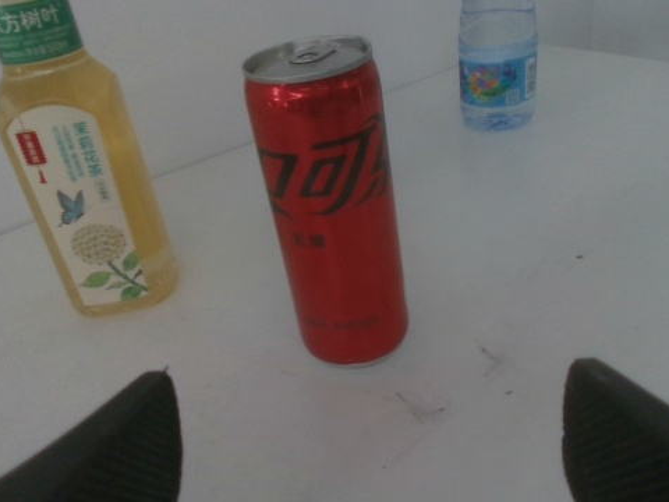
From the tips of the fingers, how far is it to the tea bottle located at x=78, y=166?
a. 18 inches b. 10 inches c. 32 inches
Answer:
b
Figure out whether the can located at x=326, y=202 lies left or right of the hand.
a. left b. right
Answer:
a
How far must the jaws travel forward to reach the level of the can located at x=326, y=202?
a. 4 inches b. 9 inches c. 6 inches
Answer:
c
